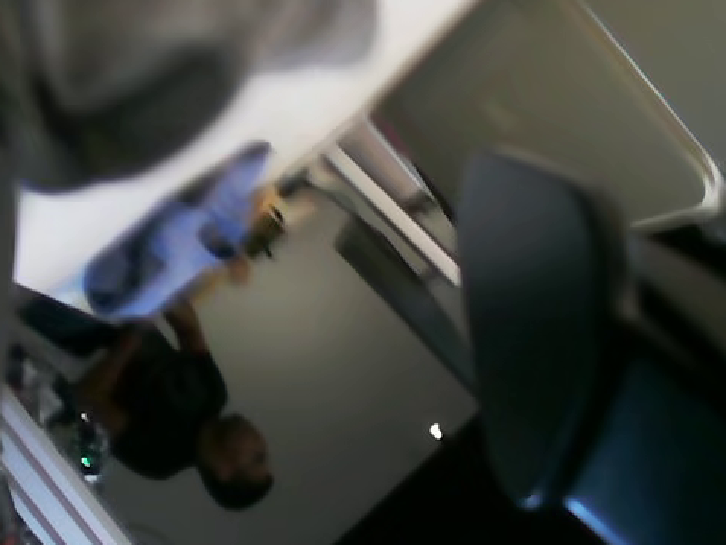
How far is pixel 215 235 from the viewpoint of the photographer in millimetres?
845

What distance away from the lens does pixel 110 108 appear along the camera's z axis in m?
0.136

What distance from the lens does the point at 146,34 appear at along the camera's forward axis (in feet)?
0.439

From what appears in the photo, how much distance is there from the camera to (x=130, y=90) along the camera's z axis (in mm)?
137

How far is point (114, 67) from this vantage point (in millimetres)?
132

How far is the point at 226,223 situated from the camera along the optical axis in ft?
2.792
